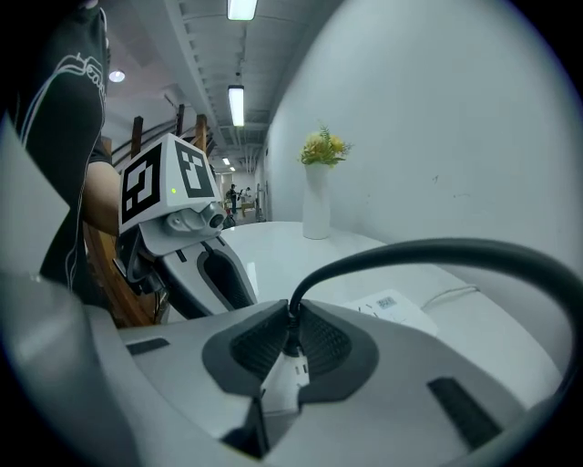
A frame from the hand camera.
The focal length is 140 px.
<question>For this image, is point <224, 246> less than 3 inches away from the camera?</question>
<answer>No.</answer>
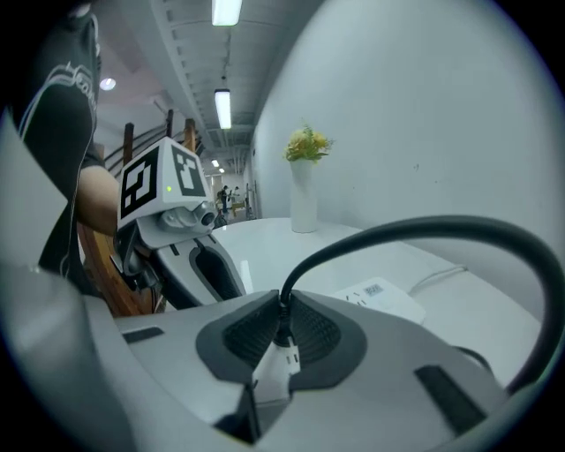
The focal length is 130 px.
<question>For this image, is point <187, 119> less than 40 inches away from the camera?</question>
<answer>No.</answer>
